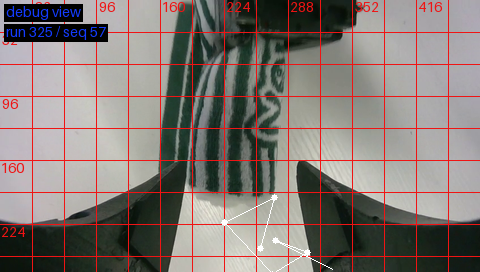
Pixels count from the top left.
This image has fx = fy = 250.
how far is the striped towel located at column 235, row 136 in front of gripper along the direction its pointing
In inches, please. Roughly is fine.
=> Roughly 2 in.
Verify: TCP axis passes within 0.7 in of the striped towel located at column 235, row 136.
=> no
